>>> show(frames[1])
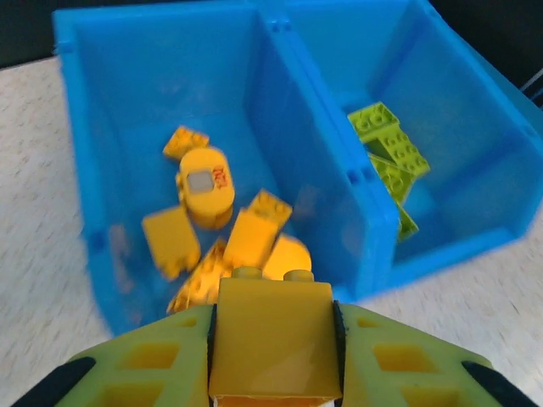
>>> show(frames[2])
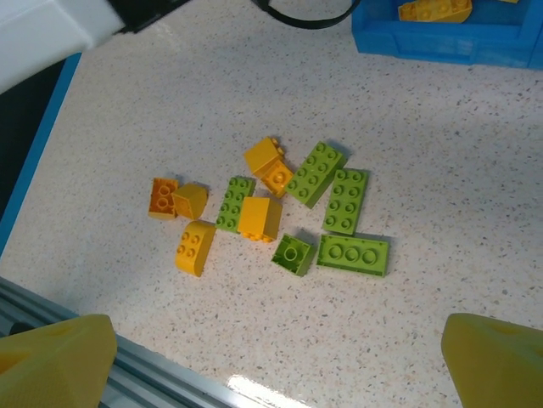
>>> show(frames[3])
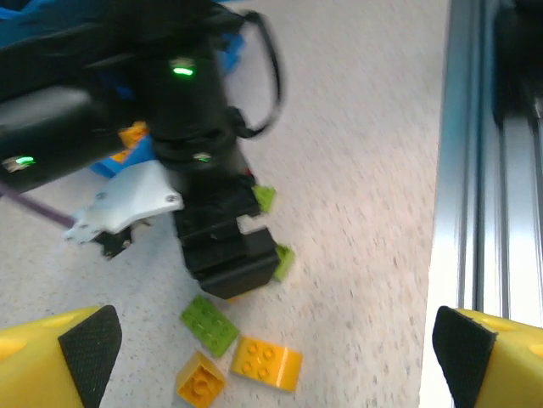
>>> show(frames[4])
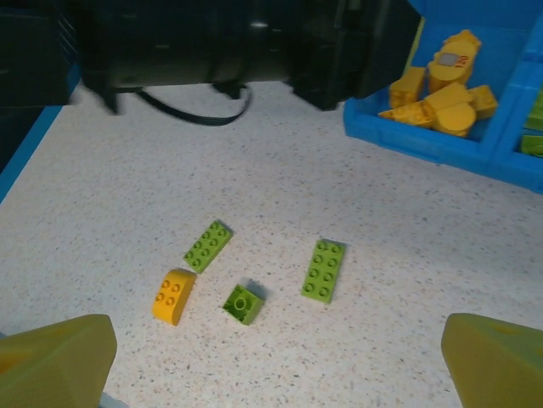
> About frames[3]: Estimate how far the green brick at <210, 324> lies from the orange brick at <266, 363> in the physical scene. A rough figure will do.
Roughly 75 millimeters
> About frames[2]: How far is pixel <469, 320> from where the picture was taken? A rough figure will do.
Roughly 82 millimeters
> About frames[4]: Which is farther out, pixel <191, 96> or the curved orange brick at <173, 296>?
Pixel <191, 96>
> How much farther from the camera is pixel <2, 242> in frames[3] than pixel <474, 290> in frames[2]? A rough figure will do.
252 millimeters
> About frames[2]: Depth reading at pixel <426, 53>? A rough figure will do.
Roughly 313 millimeters
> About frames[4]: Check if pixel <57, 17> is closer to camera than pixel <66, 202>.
Yep
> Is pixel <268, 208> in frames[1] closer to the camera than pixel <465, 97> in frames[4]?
Yep
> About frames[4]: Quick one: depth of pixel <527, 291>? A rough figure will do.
Roughly 299 millimeters
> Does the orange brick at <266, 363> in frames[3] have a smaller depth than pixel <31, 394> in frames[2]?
Nope
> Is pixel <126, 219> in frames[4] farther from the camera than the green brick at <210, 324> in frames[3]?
Yep
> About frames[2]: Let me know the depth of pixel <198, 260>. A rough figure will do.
Roughly 383 millimeters
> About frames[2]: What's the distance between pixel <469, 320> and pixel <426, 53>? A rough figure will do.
Roughly 304 millimeters
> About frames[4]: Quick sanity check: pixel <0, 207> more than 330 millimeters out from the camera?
Yep
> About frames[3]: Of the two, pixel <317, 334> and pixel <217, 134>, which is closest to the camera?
Pixel <217, 134>
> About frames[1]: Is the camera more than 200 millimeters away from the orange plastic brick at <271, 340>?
Nope
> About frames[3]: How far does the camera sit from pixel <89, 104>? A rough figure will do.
Roughly 153 millimeters
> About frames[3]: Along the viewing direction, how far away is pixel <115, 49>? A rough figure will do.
Roughly 150 millimeters
